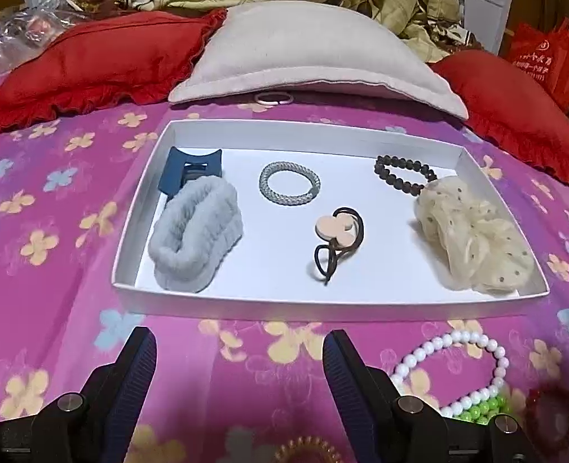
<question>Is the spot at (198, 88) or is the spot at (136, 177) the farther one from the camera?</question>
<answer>The spot at (198, 88)</answer>
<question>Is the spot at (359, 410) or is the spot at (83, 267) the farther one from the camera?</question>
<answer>The spot at (83, 267)</answer>
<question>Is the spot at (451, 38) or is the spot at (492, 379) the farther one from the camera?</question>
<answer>The spot at (451, 38)</answer>
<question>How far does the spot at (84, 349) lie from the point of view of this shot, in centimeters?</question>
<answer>18.7 cm</answer>
